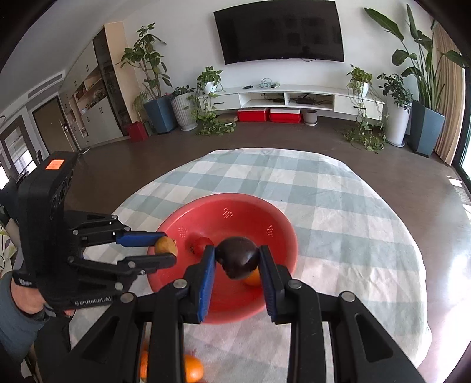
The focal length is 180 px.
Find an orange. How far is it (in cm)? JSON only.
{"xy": [254, 280], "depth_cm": 21.0}
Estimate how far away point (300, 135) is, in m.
1.586
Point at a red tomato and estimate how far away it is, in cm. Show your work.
Pixel: (198, 246)
Endpoints: (193, 253), (209, 238)
Apparent size = √((209 − 193)² + (253 − 238)²) = 22 px
Actual size ≈ 3.3 cm
Depth = focal length × actual size / apparent size = 180 × 3.3 / 22 = 27.0 cm
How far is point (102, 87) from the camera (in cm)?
219.5
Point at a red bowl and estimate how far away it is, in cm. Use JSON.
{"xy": [218, 217], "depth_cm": 29.8}
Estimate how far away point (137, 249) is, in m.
0.304
